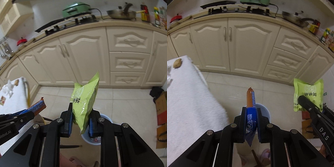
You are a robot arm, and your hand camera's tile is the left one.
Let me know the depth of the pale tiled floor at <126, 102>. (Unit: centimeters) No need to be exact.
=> 78 centimetres
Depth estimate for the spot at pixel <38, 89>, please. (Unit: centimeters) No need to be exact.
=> 125 centimetres
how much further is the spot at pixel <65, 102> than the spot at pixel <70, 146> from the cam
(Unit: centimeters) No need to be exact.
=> 54 centimetres
